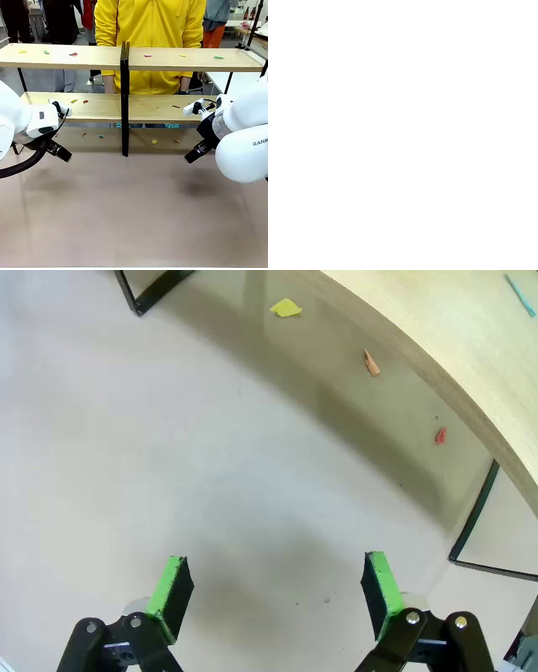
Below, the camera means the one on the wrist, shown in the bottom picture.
Report the depth value at the yellow scrap at column 286, row 307. [mm]
around 264 millimeters
In this picture, how far from the camera is pixel column 366, row 285, in mm?
around 94 millimeters
If you measured from the camera, would pixel column 466, row 471 or pixel column 93, row 445 be closer?
pixel column 93, row 445
Along the viewing direction, how far away is pixel column 180, row 433, in mm?
around 243 millimeters
Looking at this photo, what's the depth of pixel column 431, row 562, in mm?
around 260 millimeters
Give me the range from the camera to pixel column 412, row 449. [mm]
around 267 millimeters
In this picture, how far from the camera is pixel column 484, row 449, in mm?
around 279 millimeters
